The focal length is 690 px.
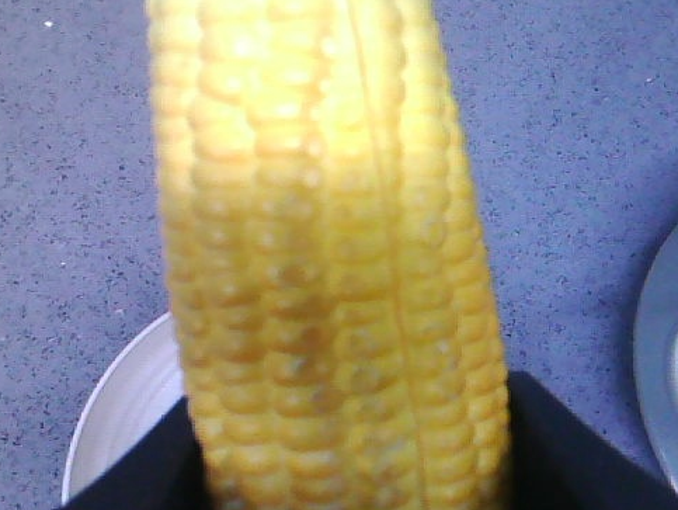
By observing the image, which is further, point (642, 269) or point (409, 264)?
point (642, 269)

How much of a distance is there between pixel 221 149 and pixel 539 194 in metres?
0.357

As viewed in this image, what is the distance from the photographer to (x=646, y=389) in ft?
1.123

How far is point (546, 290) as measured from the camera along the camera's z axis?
1.299 feet

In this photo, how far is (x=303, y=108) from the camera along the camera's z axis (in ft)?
0.282

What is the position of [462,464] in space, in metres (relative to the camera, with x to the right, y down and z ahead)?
(0.017, 0.029, 0.095)

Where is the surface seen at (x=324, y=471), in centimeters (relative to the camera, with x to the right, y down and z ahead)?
(-0.2, 2.8, 9.1)

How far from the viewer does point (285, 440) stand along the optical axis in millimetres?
91

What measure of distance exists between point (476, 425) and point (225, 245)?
0.043m

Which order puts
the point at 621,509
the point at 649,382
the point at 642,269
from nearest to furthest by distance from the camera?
the point at 621,509 < the point at 649,382 < the point at 642,269

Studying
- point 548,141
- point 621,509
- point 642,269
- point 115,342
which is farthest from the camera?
point 548,141

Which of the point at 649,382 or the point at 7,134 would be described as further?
the point at 7,134

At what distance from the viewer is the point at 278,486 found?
3.65 inches

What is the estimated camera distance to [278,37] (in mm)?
86

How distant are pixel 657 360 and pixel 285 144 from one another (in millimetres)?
302

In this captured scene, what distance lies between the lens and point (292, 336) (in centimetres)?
8.9

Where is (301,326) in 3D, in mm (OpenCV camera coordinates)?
(-5, 9, 89)

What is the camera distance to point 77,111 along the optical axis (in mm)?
414

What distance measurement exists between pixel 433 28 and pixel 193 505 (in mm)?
73

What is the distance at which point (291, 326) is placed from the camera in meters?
0.089

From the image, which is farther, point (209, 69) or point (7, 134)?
point (7, 134)

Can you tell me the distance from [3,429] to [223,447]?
0.306m

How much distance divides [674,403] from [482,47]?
270 millimetres
